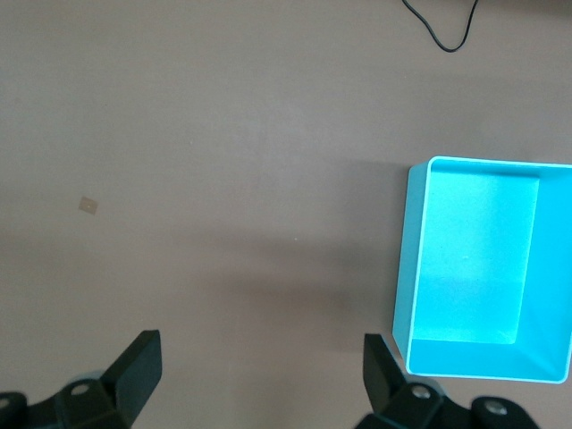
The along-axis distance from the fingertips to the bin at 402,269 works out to 39 cm.
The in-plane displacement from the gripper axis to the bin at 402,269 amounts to 20 cm right and 7 cm down.
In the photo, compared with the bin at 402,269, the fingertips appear lower.
